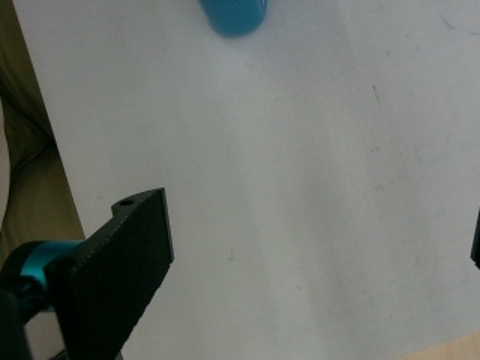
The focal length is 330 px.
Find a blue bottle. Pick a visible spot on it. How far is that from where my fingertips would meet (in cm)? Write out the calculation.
Where the fingertips would meet: pixel (311, 204), depth ≈ 11.2 cm
Blue bottle: pixel (236, 15), depth ≈ 20.9 cm
Ahead = object depth - fingertip depth = 20.9 - 11.2 = 9.7 cm
Right of the fingertips ≈ -4.1 cm
Down from the fingertips ≈ -11.5 cm
Distance = √(ahead² + right² + down²) = √(9.7² + (-4.1)² + (-11.5)²) = 15.6 cm
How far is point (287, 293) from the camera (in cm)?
23.3
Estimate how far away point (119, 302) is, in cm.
7.2
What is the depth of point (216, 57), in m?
0.24
